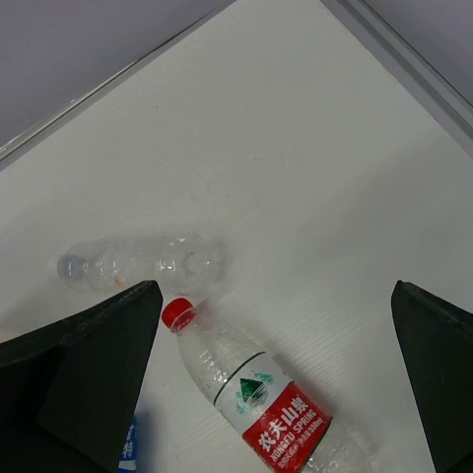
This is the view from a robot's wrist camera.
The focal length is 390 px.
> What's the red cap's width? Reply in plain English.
I'd put it at 3.2 cm.
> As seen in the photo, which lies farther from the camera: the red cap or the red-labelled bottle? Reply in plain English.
The red cap is deeper.
